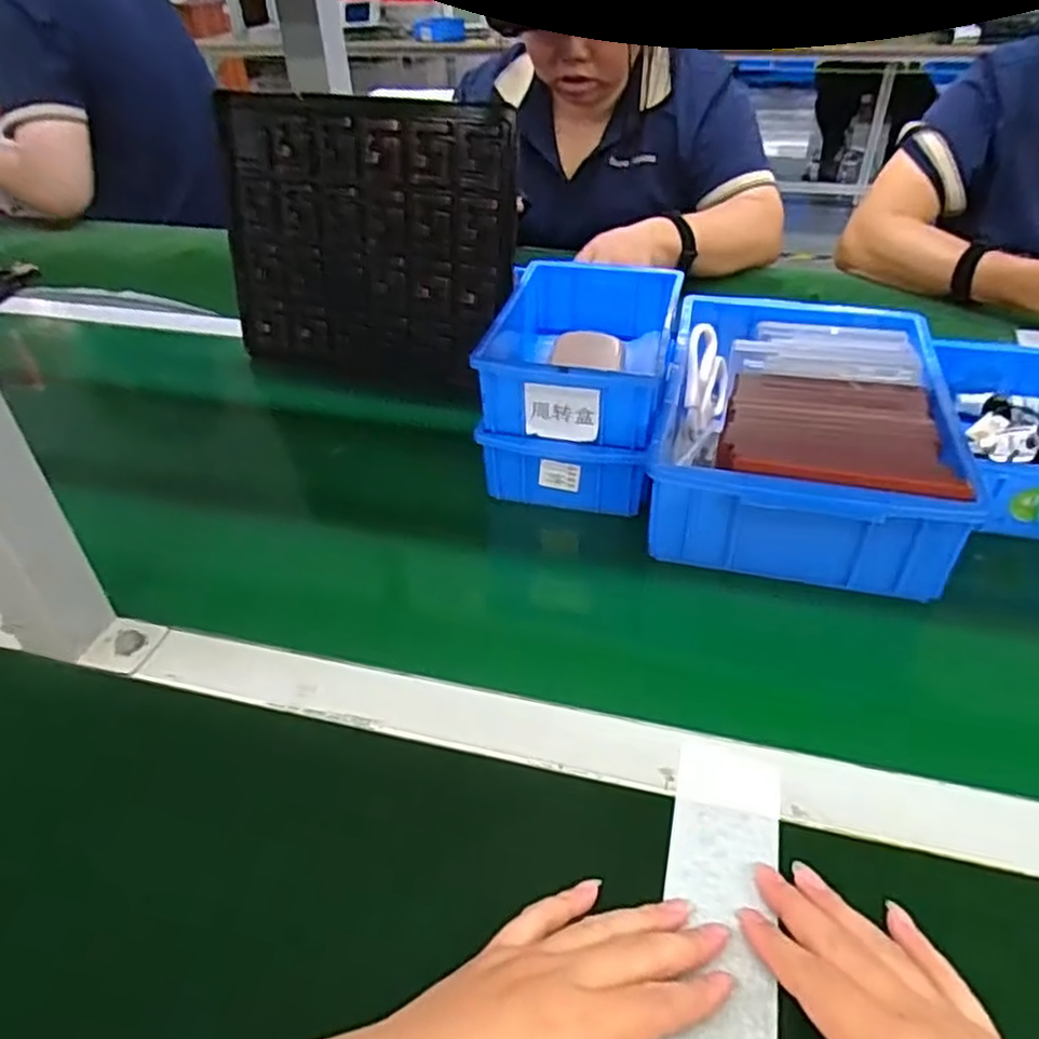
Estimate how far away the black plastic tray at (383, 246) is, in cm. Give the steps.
Edge pixels: (367, 95), (367, 384)
Real span ≈ 27.3 cm
Span in pixels = 384 - 95 = 289 px
Focal length ≈ 740 px
Depth = focal length · real span / span in pixels = 740 · 27.3 / 289 = 69.9 cm
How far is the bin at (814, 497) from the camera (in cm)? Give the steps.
Edge pixels: (649, 497), (983, 497)
Real span ≈ 26.5 cm
Span in pixels = 983 - 649 = 334 px
Depth = focal length · real span / span in pixels = 740 · 26.5 / 334 = 58.7 cm
